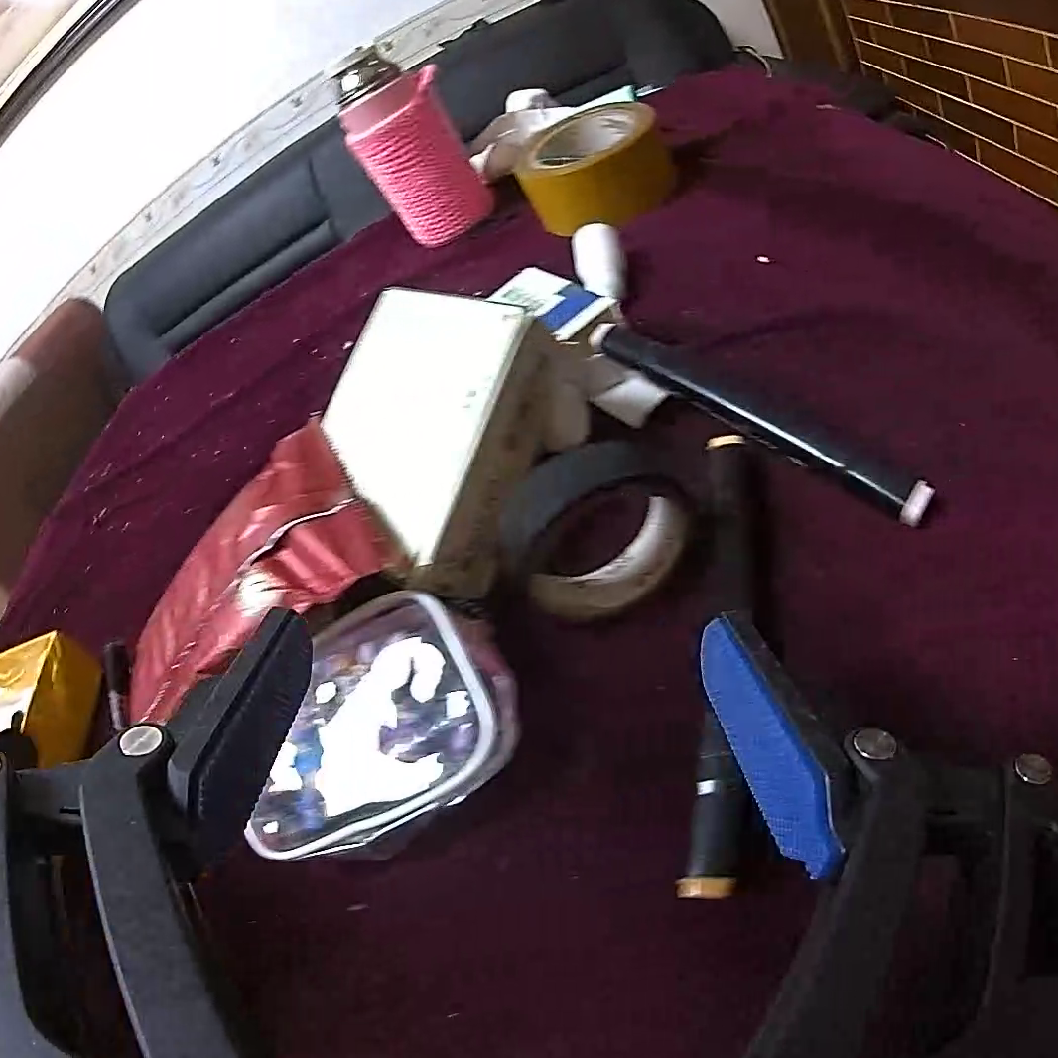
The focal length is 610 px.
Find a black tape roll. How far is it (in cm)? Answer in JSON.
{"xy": [572, 477], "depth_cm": 16.3}
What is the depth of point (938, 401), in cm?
17.8
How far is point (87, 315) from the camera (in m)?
1.63
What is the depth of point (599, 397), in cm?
26.2
